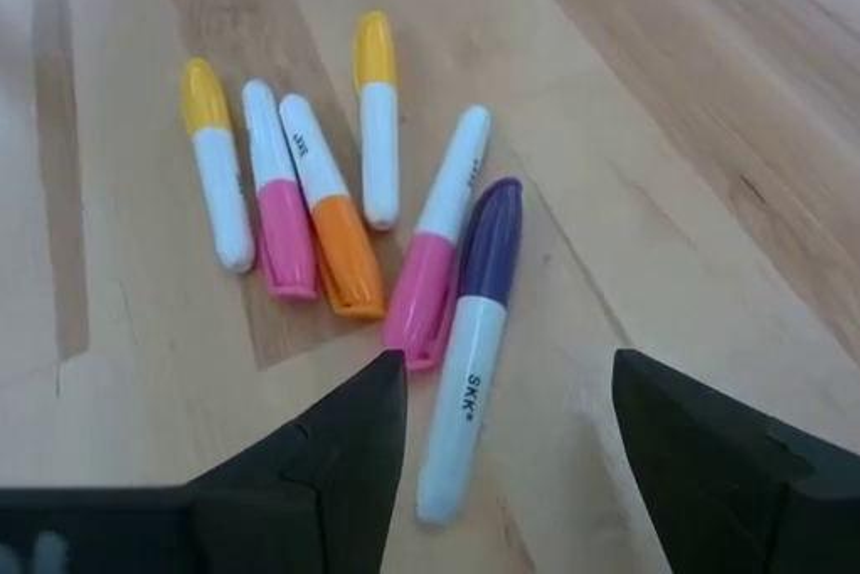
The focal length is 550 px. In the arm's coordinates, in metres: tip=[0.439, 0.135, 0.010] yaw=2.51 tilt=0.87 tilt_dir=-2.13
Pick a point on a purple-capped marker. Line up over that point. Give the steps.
Purple-capped marker: at (468, 347)
Going straight down, the gripper lands at: (511, 400)
Error right in the image ≈ -0.009 m
Error up in the image ≈ 0.011 m
Image right, in the arm's axes = (cos(yaw), sin(yaw)) = (cos(2.51), sin(2.51)) = (-0.807, 0.590)
Image up, in the arm's axes = (-sin(yaw), cos(yaw)) = (-0.590, -0.807)
Move = error right × image right + error up × image up = -0.009 × (-0.807, 0.590) + 0.011 × (-0.590, -0.807) = (0.001, -0.014) m
Target = tip + move = (0.439, 0.135) + (0.001, -0.014) = (0.440, 0.121) m
Distance to move = √(0.001² + (-0.014)²) = 0.014 m
Lined up before moving (within 0.02 m)? 0.014 < 0.02, so yes
